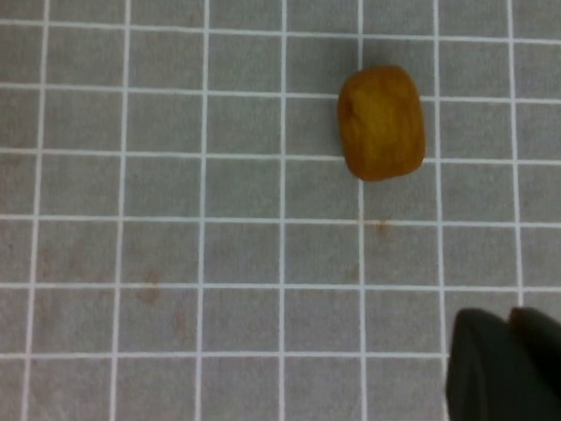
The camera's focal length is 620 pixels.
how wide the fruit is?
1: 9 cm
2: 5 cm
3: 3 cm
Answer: 2
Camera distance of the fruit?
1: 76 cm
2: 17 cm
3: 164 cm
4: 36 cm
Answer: 4
